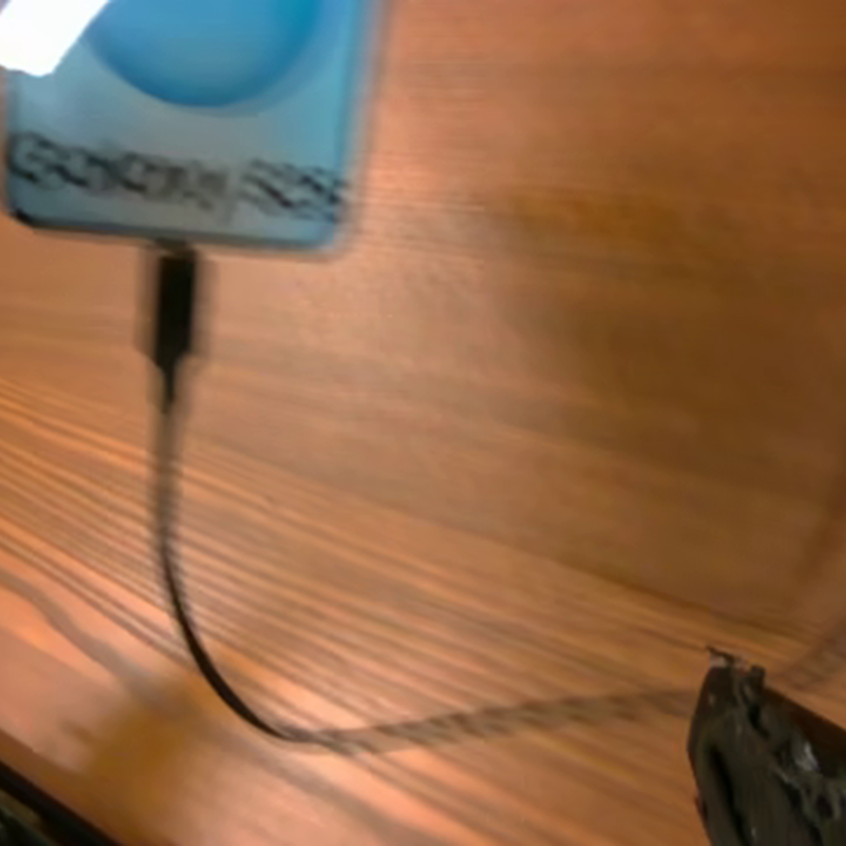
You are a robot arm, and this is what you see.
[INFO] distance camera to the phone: 14cm
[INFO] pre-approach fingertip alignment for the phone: 3cm to the left; 7cm up
